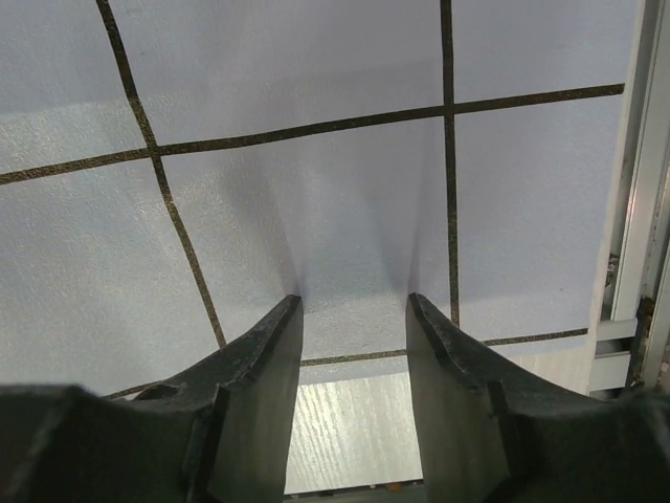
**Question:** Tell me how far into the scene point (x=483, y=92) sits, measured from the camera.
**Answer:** 4.6 inches.

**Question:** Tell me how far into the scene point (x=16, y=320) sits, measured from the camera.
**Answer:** 6.1 inches.

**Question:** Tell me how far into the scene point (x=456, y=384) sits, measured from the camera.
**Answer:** 3.0 inches.

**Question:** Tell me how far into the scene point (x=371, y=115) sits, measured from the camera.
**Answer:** 4.8 inches.

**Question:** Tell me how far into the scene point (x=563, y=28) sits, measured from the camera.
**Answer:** 4.3 inches.

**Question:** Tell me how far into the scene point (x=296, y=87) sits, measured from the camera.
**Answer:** 4.6 inches.

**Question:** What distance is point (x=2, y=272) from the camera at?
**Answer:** 5.7 inches.

